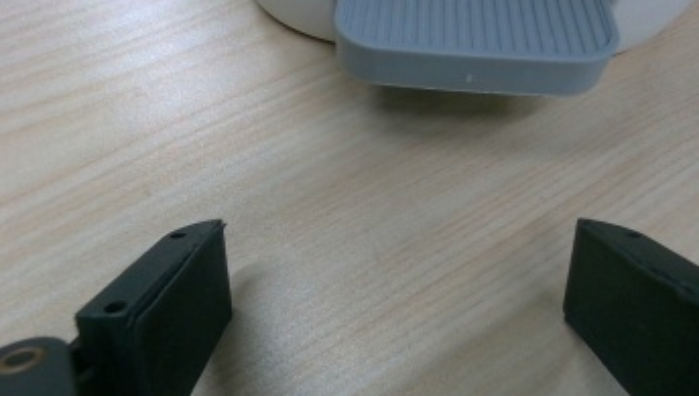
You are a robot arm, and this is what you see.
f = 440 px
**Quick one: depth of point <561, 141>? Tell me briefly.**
13.7 cm.

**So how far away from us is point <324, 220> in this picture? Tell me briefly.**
Its depth is about 12.4 cm.

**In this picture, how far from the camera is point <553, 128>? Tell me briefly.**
It's about 13.9 cm away.

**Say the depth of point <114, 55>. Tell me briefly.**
Looks like 15.4 cm.

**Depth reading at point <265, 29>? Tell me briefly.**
16.2 cm.

